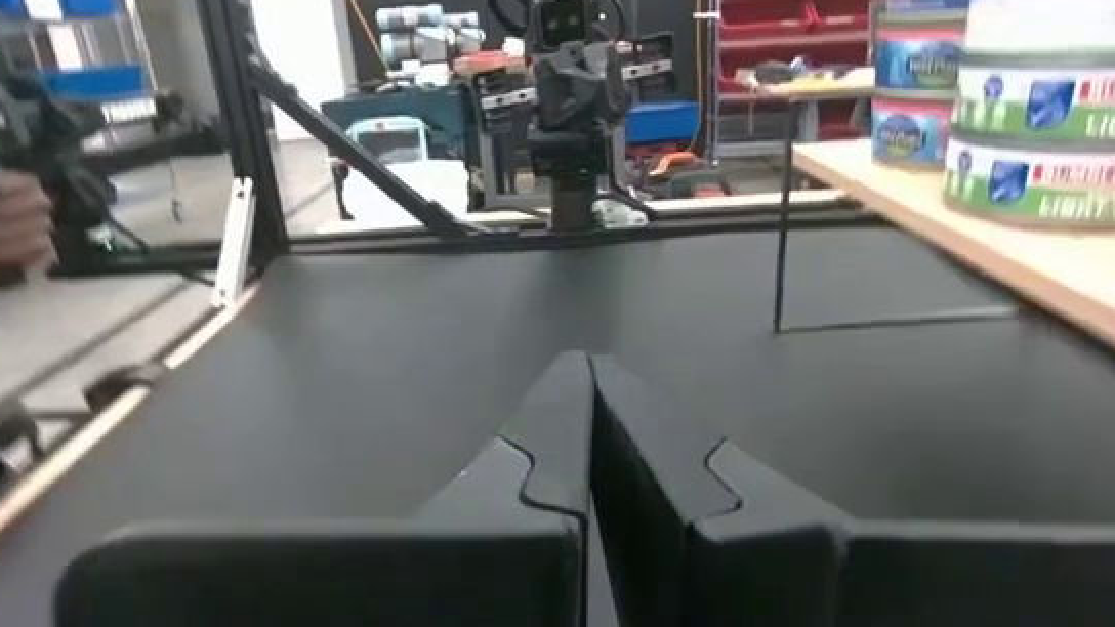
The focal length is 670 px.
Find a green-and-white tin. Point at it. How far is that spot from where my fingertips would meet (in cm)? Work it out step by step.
Where the fingertips would meet: at (595, 381), depth ≈ 10.9 cm
Green-and-white tin: at (1034, 189), depth ≈ 26.3 cm
Forward = object depth - fingertip depth = 26.3 - 10.9 = 15.4 cm
Right of the fingertips ≈ 19.0 cm
Down from the fingertips ≈ -5.0 cm
Straight-line distance = √(forward² + right² + down²) = √(15.4² + 19.0² + (-5.0)²) = 25.0 cm
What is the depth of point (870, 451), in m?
0.38
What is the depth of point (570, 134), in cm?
70.1
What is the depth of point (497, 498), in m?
0.06
